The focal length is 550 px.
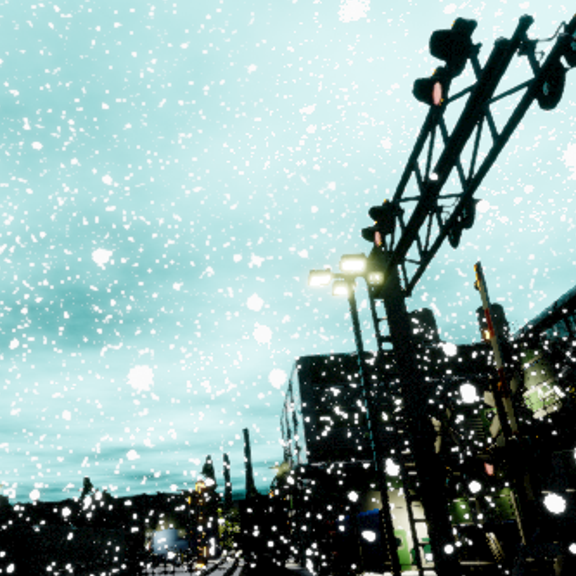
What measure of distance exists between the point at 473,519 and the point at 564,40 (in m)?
30.0

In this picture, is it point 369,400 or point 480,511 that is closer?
point 369,400

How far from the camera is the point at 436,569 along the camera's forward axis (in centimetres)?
1158

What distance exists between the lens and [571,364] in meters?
35.8

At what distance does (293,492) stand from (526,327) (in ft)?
81.6

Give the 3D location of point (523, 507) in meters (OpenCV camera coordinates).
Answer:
(4.44, 4.26, 11.08)

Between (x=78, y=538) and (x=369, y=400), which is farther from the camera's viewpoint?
(x=78, y=538)

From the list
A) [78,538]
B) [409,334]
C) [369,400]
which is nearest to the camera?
[409,334]

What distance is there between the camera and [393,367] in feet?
140

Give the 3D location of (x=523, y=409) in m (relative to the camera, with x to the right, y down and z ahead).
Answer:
(4.50, 2.40, 11.26)

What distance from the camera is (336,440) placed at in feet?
132

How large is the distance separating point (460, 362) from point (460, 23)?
38.6 m

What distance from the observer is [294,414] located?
48516mm

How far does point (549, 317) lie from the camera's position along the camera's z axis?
116ft

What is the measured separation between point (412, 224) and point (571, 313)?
27374mm

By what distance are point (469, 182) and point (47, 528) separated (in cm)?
2168

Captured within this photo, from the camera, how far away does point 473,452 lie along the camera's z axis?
39.2 meters

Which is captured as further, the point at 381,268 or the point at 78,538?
the point at 78,538

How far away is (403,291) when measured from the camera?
14250mm

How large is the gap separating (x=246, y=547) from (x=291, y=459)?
1833 cm

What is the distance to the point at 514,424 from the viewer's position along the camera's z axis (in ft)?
37.1

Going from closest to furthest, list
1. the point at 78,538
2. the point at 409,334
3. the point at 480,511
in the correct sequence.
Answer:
the point at 409,334
the point at 78,538
the point at 480,511

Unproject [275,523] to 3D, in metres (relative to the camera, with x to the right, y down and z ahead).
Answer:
(-1.01, 16.15, 37.49)
